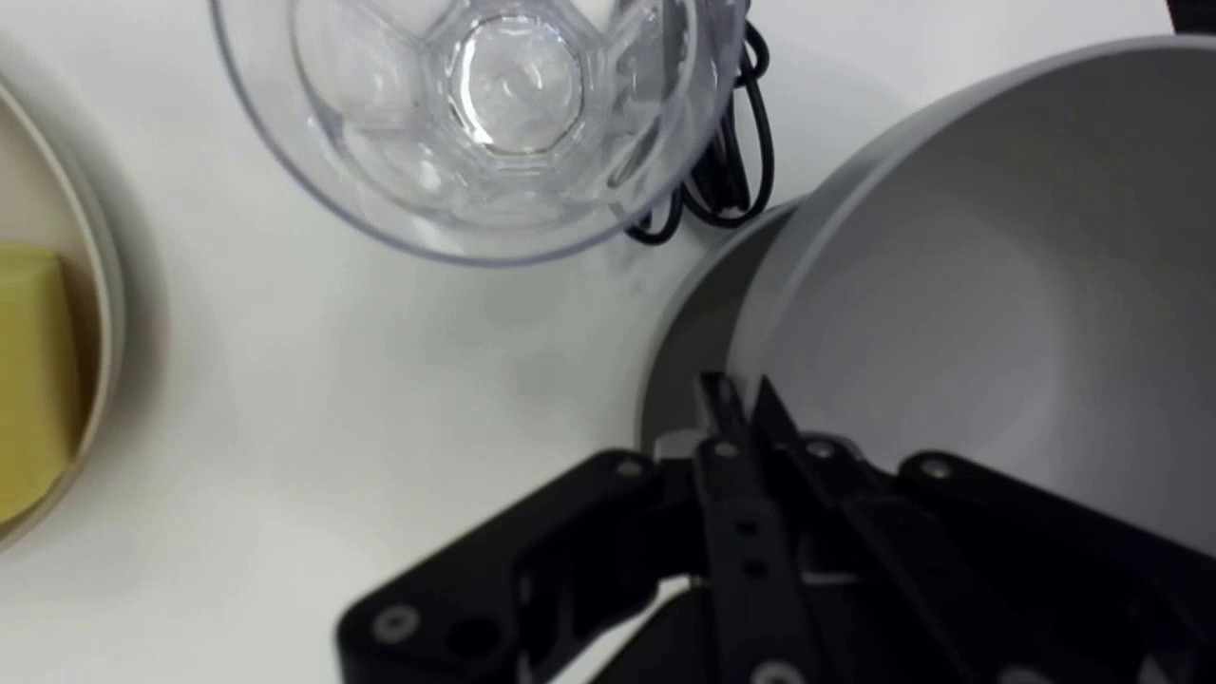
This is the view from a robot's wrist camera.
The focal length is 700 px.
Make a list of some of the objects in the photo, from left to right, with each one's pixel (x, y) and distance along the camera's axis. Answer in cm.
yellow sponge: [40, 399]; 21.3 cm
beige bowl: [46, 199]; 25.5 cm
black cable: [716, 191]; 26.6 cm

